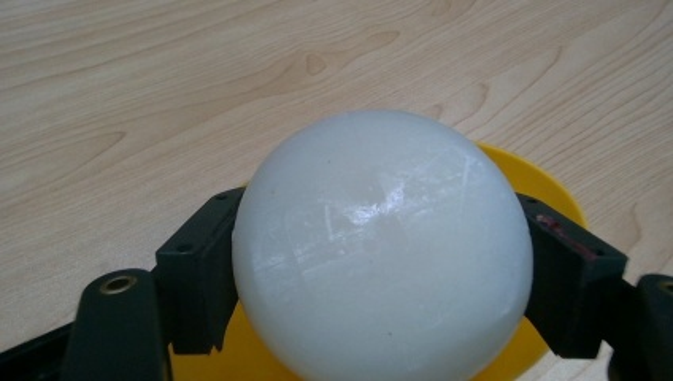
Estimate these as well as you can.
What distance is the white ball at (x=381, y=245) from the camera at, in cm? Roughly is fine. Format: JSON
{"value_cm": 7}

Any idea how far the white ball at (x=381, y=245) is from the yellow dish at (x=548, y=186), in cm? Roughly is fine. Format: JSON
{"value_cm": 7}

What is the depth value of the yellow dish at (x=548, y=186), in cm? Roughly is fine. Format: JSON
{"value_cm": 11}

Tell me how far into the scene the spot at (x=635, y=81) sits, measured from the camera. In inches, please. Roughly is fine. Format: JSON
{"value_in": 8}

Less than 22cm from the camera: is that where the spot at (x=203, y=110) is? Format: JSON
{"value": true}

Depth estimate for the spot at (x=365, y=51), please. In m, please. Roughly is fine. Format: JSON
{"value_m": 0.20}

